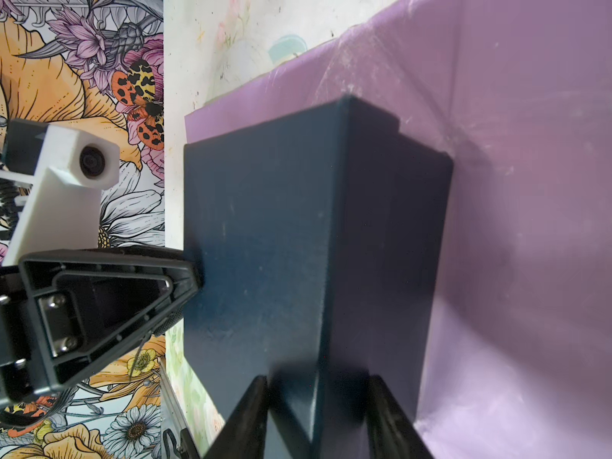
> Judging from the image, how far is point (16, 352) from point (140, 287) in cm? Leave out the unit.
5.5
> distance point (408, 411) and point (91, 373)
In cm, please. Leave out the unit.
16.0
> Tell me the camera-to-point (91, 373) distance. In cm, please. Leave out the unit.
13.3
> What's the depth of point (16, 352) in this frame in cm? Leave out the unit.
12.7
